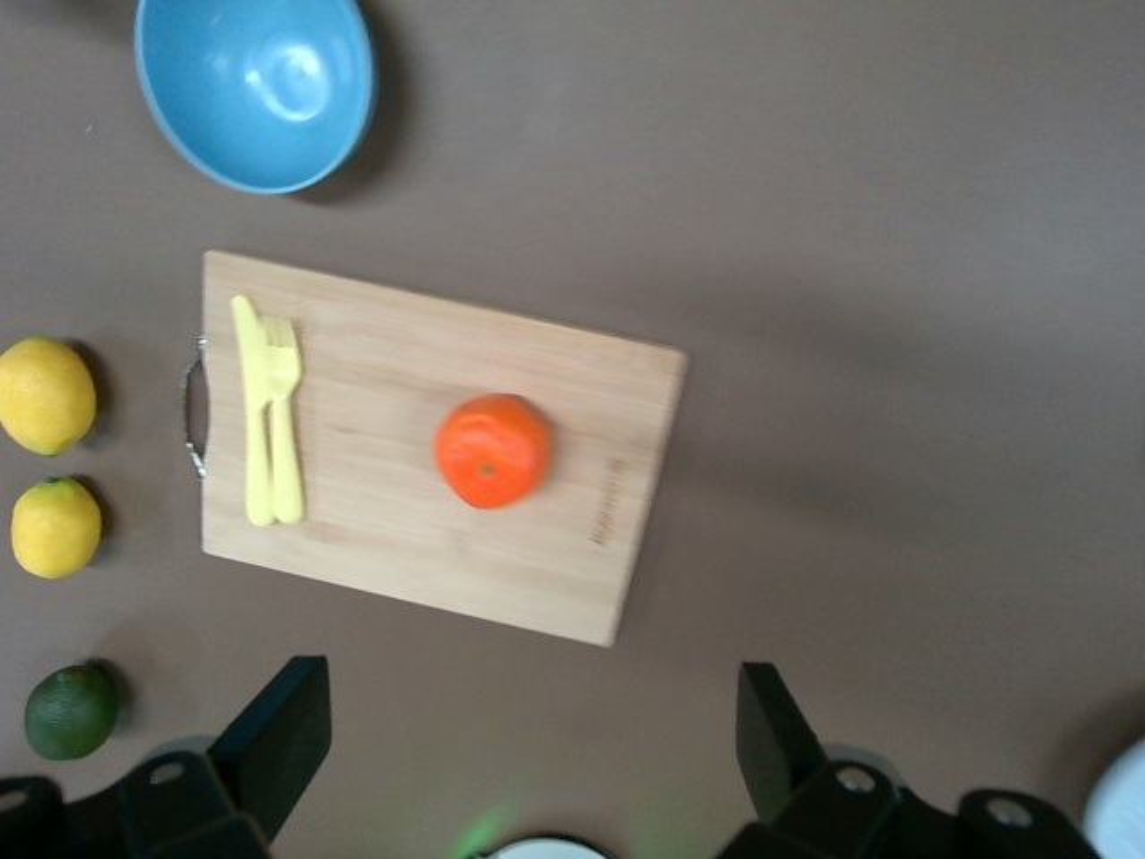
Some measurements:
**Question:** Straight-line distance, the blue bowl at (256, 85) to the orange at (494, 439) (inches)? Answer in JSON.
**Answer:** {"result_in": 10.3}

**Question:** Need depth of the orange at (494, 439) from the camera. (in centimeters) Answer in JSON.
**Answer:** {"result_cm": 43.4}

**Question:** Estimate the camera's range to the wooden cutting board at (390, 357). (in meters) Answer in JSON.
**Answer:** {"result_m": 0.477}

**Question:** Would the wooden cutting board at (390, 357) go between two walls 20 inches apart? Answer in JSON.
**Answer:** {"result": true}

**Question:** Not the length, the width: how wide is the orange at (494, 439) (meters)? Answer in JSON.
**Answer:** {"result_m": 0.074}

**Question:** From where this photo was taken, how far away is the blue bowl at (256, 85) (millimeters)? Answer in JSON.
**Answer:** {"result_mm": 420}

